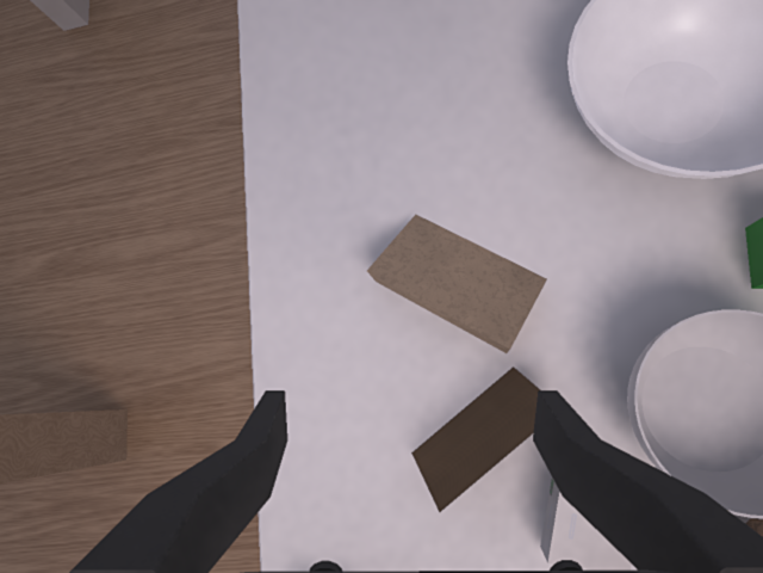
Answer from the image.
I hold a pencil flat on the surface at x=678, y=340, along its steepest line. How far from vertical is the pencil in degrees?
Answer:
38
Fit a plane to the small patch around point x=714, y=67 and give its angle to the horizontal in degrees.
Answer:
10
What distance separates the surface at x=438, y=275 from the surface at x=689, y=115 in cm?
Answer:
22.3
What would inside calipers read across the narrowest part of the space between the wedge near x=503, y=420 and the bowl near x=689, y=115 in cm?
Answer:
15.8
